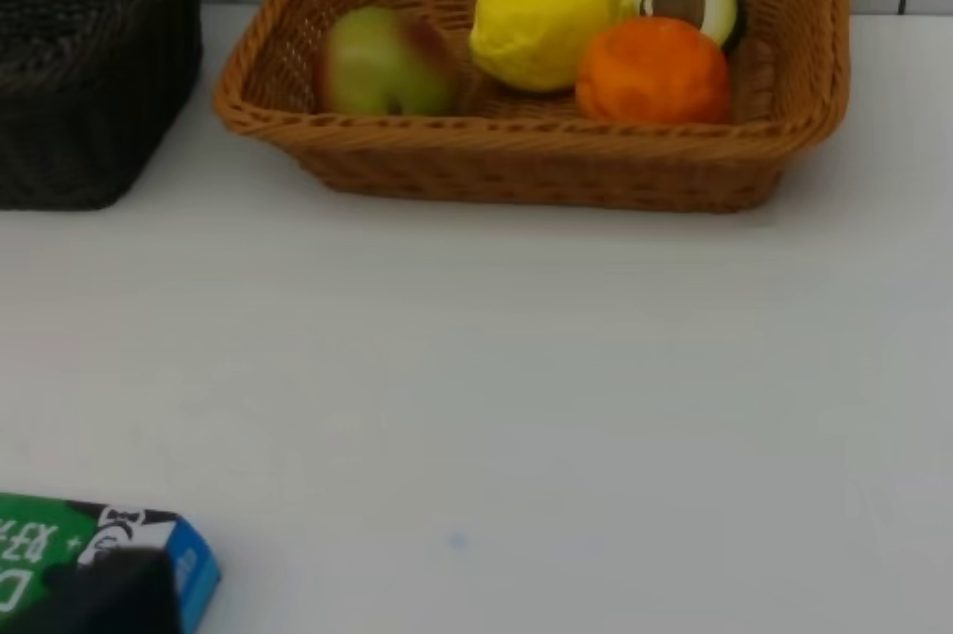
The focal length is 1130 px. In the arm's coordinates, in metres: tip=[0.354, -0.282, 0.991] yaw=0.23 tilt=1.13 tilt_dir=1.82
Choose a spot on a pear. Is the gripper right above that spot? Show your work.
Pear: pixel (387, 61)
Where the gripper would land: below the picture
Offset right in the picture ≈ -0.110 m
Offset up in the picture ≈ 0.383 m
Picture right, in the arm's axes = (cos(yaw), sin(yaw)) = (cos(0.23), sin(0.23)) = (0.974, 0.228)
Picture up, in the arm's axes = (-sin(yaw), cos(yaw)) = (-0.228, 0.974)
Move = offset right · picture right + offset up · picture up = -0.110 · (0.974, 0.228) + 0.383 · (-0.228, 0.974) = (-0.194, 0.348) m
Goal = tip + move = (0.354, -0.282) + (-0.194, 0.348) = (0.160, 0.066) m
Distance to move = √((-0.194)² + 0.348²) = 0.398 m
Lined up (within 0.02 m)? 0.398 ≥ 0.02, so no
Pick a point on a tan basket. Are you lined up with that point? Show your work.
Tan basket: pixel (550, 163)
Where the gripper would land: below the picture
Offset right in the picture ≈ -0.035 m
Offset up in the picture ≈ 0.344 m
Picture right, in the arm's axes = (cos(yaw), sin(yaw)) = (cos(0.23), sin(0.23)) = (0.974, 0.228)
Picture up, in the arm's axes = (-sin(yaw), cos(yaw)) = (-0.228, 0.974)
Move = offset right · picture right + offset up · picture up = -0.035 · (0.974, 0.228) + 0.344 · (-0.228, 0.974) = (-0.113, 0.327) m
Goal = tip + move = (0.354, -0.282) + (-0.113, 0.327) = (0.241, 0.045) m
Distance to move = √((-0.113)² + 0.327²) = 0.346 m
Lined up (within 0.02 m)? 0.346 ≥ 0.02, so no
